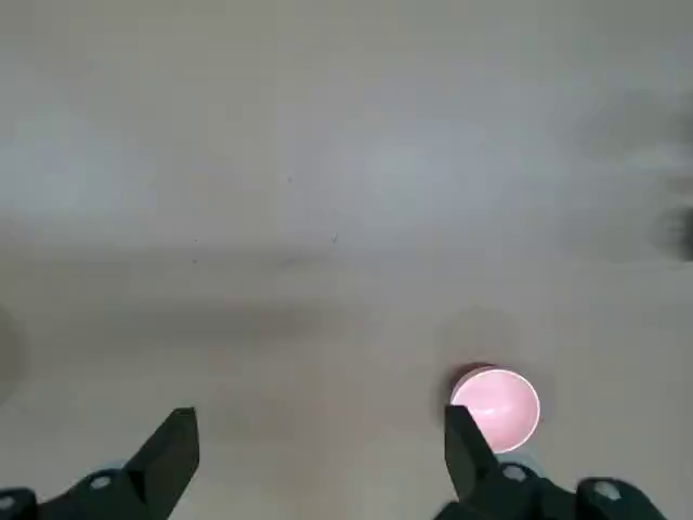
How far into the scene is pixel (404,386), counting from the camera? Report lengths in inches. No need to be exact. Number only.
24
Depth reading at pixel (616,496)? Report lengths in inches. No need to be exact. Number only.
3
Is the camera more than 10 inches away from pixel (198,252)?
yes
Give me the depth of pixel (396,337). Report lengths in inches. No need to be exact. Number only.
24
